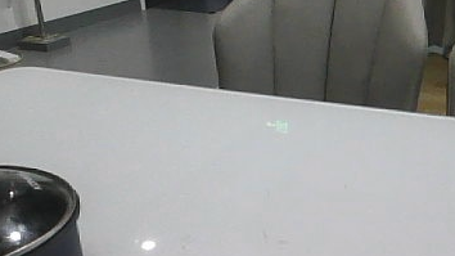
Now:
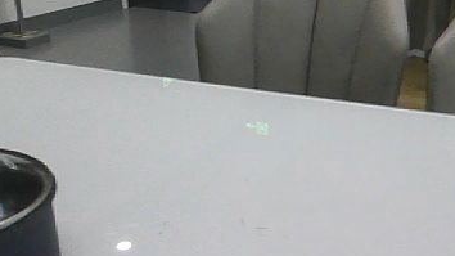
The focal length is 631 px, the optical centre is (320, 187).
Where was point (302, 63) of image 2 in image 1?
[320, 67]
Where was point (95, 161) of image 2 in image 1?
[118, 173]
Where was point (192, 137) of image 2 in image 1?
[212, 146]
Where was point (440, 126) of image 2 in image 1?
out of view
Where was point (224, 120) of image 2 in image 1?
[243, 128]
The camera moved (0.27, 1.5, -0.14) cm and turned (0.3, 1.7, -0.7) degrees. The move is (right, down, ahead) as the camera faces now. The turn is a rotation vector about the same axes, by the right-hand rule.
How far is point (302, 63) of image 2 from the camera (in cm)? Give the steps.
Same point in image 1: (320, 67)
Lens distortion: small
Without the rotation = (320, 67) rotated by (-0.3, -1.7, 0.7) degrees = (303, 70)
Disparity in y = 70 - 63 = 7 px, too small to triangulate
Depth by eye: about 146.8 cm
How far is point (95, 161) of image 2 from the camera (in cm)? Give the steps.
Same point in image 1: (118, 173)
Lens distortion: small
Without the rotation = (118, 173) rotated by (-0.3, -1.7, 0.7) degrees = (97, 174)
Disparity in y = 174 - 161 = 13 px
Pixels from centre = 174 - 187 = -13 px
Depth = (focal length * move down - pixels from centre * move ahead) / disparity = (631 * 1.5 - (-13) * (-0.14)) / 13 = (946.5 - 1.82) / 13 = 944.68 / 13 = 72.7 cm
